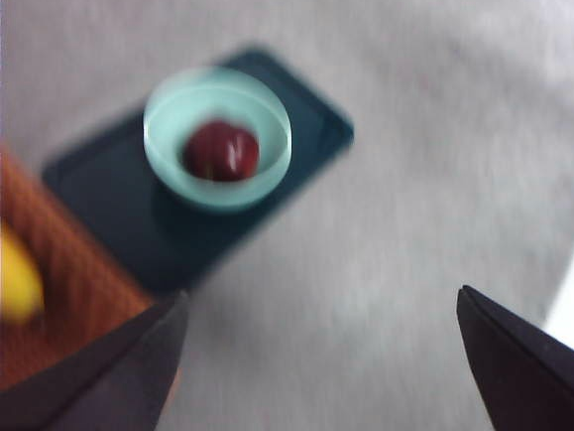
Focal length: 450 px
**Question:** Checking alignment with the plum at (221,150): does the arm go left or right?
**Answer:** left

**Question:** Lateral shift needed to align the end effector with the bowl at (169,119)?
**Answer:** 14 centimetres to the left

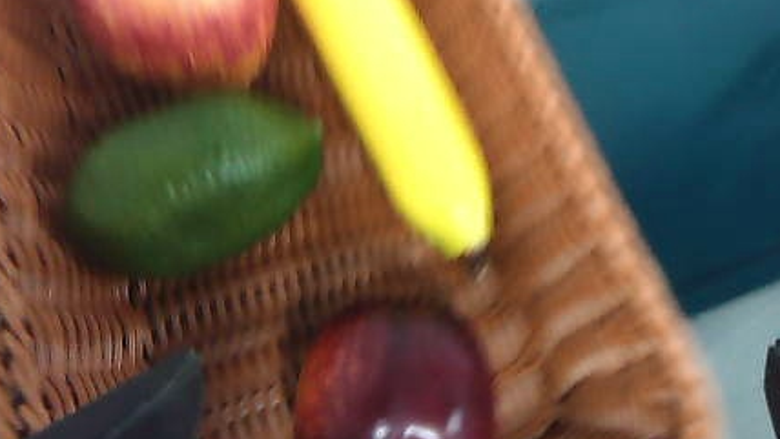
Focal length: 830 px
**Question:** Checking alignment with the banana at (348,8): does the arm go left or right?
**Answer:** left

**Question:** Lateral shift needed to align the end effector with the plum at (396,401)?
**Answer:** 3 centimetres to the left

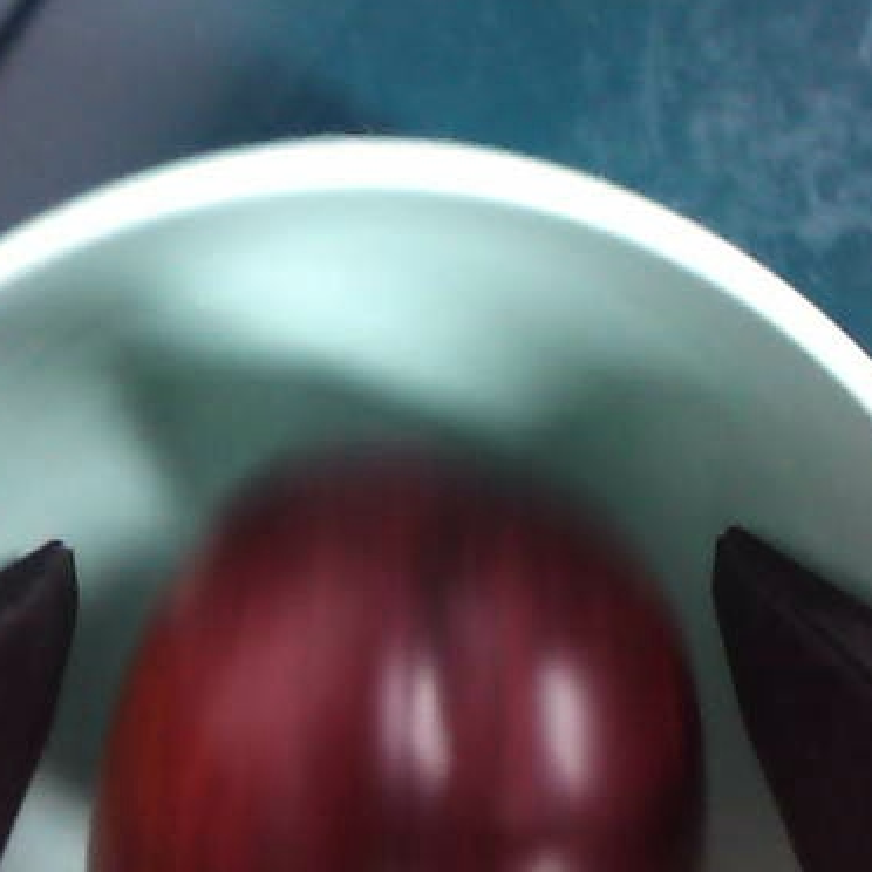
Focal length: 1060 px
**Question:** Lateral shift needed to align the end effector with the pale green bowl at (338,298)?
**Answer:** 1 centimetre to the left

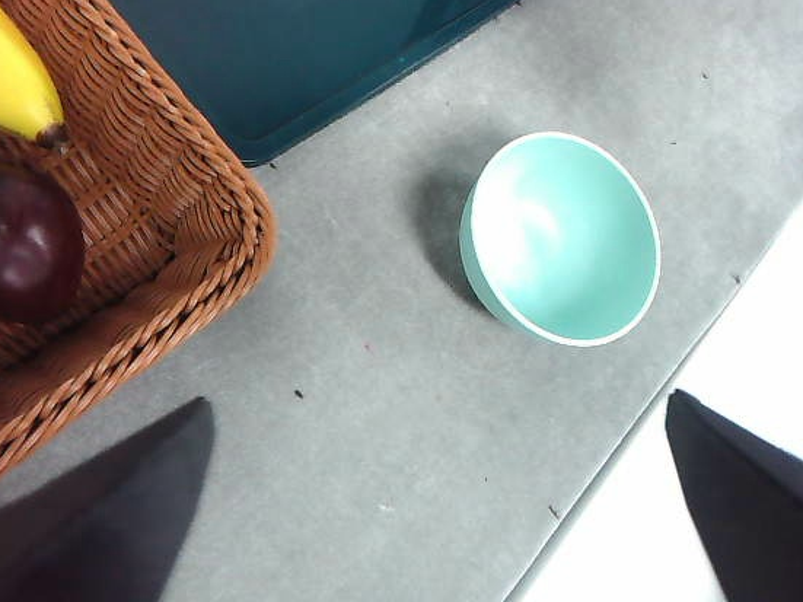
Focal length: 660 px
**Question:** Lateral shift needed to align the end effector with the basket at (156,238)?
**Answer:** 14 centimetres to the left

